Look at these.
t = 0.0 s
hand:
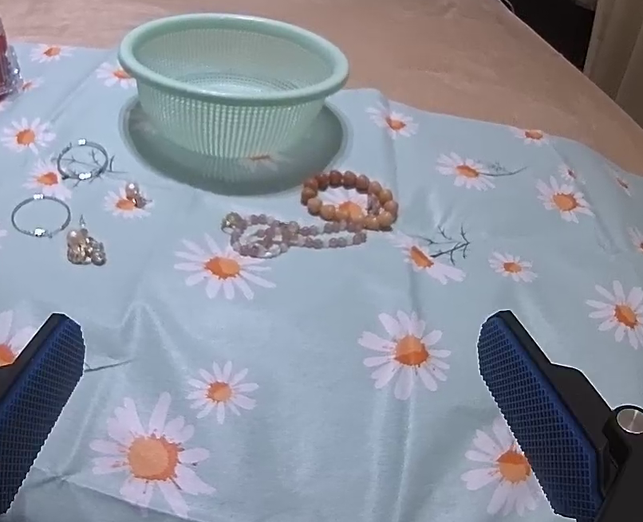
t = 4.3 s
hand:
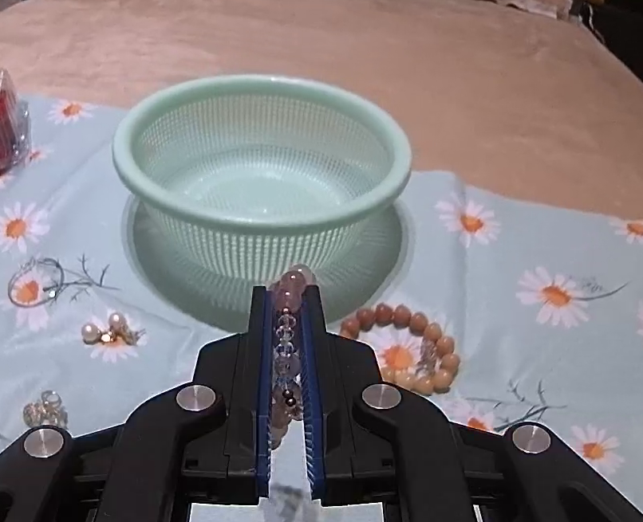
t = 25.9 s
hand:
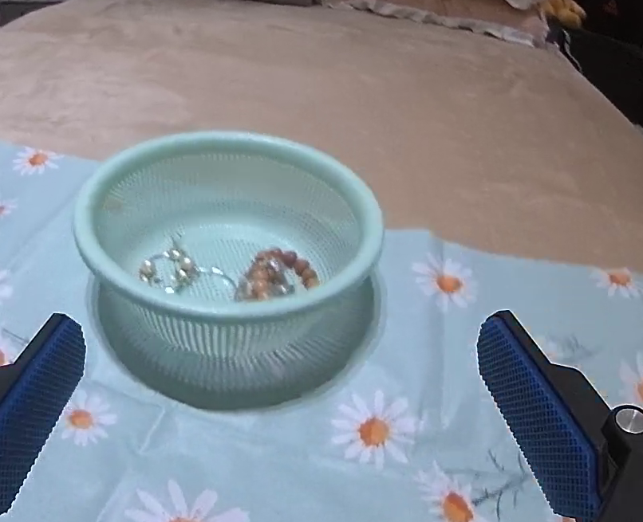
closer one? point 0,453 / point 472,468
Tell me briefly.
Point 0,453 is the nearer one.

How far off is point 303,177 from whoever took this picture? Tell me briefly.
The depth is 39.7 cm.

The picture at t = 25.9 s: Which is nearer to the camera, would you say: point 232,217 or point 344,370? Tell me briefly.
Point 344,370 is in front.

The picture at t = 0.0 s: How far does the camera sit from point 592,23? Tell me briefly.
Close to 150.1 cm.

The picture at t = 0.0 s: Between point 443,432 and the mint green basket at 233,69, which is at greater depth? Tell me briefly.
My answer is the mint green basket at 233,69.

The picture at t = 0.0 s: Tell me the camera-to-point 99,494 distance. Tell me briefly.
The camera is 20.8 cm from point 99,494.

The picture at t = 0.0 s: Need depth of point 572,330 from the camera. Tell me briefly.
Maybe 31.5 cm.

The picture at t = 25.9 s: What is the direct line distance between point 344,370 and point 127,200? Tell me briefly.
About 20.3 cm apart.

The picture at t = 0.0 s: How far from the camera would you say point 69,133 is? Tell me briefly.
It's 38.9 cm away.

